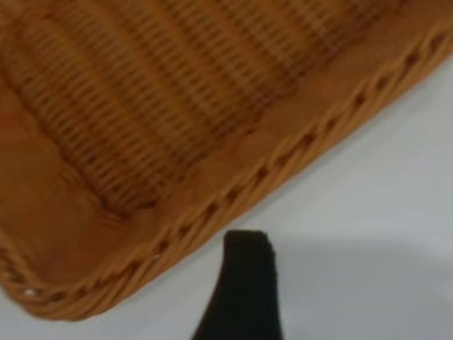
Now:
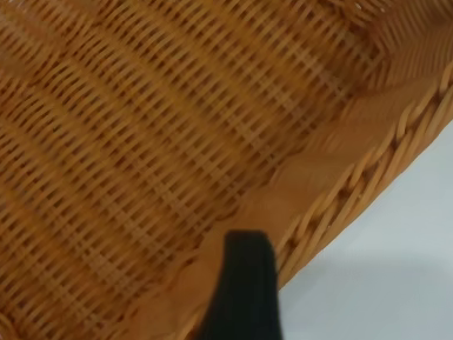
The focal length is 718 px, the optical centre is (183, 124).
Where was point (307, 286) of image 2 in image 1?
[356, 166]
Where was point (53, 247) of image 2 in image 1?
[124, 112]
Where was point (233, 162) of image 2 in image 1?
[298, 47]
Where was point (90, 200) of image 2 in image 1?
[160, 73]
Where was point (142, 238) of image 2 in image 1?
[207, 109]
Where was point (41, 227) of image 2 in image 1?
[115, 93]
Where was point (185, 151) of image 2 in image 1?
[253, 34]
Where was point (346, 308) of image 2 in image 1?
[391, 188]
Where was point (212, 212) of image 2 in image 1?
[274, 91]
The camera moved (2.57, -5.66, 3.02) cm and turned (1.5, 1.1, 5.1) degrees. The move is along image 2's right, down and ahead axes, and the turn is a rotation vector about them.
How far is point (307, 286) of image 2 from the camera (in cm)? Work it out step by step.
Same point in image 1: (356, 166)
Lens distortion: small
Corrected for the turn = (356, 166) rotated by (-1.5, -1.1, -5.1) degrees = (346, 170)
Shift in y = 170 - 286 = -116 px
Pixels from centre = 170 - 124 = 46 px
Depth = (focal length * move down - pixels from centre * move ahead) / shift = (718 * (-5.66) - 46 * 3.02) / (-116) = (-4063.88 - 138.92) / (-116) = -4202.8 / (-116) = 36.2 cm
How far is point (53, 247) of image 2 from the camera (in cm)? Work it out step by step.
Same point in image 1: (124, 112)
Lens distortion: small
Corrected for the turn = (124, 112) rotated by (-1.5, -1.1, -5.1) degrees = (110, 137)
Shift in y = 137 - 247 = -110 px
Pixels from centre = 137 - 124 = 13 px
Depth = (focal length * move down - pixels from centre * move ahead) / shift = (718 * (-5.66) - 13 * 3.02) / (-110) = (-4063.88 - 39.26) / (-110) = -4103.14 / (-110) = 37.3 cm
